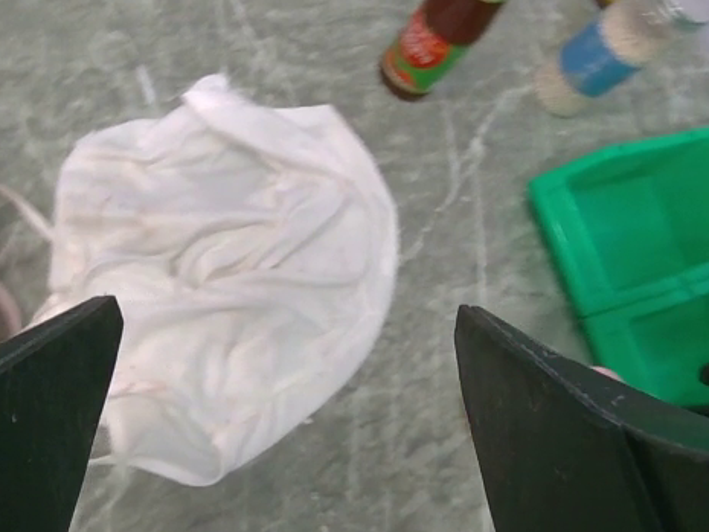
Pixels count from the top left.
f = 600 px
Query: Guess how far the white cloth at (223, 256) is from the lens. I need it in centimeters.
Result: 39.5 centimeters
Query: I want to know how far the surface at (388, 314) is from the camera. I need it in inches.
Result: 17.9 inches
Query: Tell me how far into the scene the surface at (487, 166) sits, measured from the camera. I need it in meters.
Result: 0.532 meters
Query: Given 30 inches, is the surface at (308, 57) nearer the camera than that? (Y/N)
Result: Y
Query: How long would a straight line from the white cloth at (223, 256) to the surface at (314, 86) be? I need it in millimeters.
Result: 176 millimeters
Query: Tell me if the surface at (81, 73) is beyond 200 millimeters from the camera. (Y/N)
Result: Y
